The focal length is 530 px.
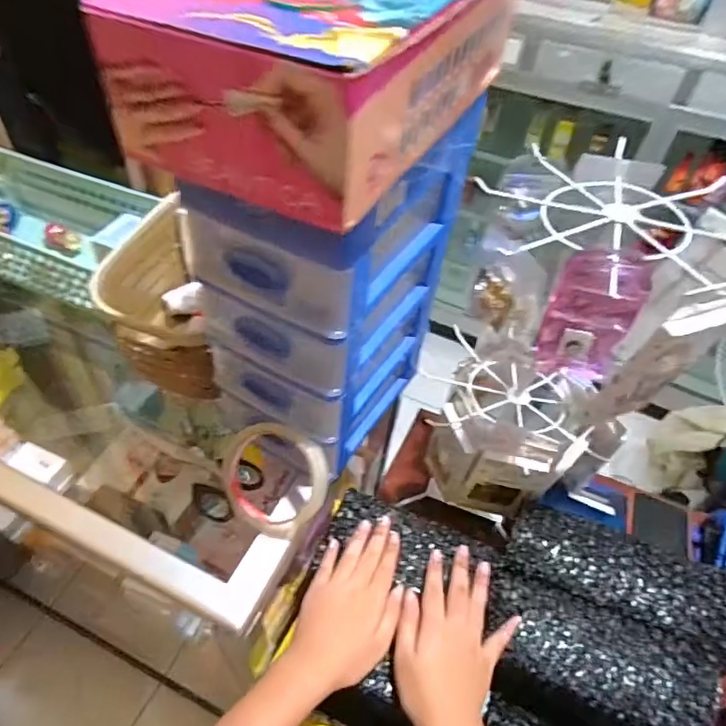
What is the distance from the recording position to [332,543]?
0.51 meters

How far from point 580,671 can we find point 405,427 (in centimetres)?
44.7

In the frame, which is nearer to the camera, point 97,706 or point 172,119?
point 172,119

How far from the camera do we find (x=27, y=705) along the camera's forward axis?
3.585 feet

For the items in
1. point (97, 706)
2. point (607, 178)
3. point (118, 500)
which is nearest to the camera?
point (607, 178)

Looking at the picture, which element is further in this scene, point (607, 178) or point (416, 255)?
point (607, 178)

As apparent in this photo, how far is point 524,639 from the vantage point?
48.2cm

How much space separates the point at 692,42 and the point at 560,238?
1.24 m

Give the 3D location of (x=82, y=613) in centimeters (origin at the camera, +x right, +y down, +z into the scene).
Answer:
(-65.0, 57.9, 108.0)

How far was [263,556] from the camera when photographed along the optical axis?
422mm

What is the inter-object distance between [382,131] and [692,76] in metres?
1.43

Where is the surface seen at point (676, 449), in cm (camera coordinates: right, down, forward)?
(95.6, 28.9, 174.0)

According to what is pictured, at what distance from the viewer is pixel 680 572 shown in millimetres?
527

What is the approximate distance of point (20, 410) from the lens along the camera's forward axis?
3.057 ft

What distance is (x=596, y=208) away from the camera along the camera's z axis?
1.541 ft

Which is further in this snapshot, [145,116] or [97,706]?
[97,706]

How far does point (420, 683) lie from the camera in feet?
1.34

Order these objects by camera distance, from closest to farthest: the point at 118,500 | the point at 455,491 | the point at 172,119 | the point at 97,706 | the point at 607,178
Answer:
the point at 172,119, the point at 607,178, the point at 118,500, the point at 455,491, the point at 97,706

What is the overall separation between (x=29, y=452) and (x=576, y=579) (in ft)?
2.20

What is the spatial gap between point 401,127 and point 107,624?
1.24 metres

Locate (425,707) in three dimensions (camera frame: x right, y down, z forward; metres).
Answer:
(0.051, 0.280, 0.396)

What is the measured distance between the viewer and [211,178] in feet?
0.93

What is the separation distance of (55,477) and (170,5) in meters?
0.58
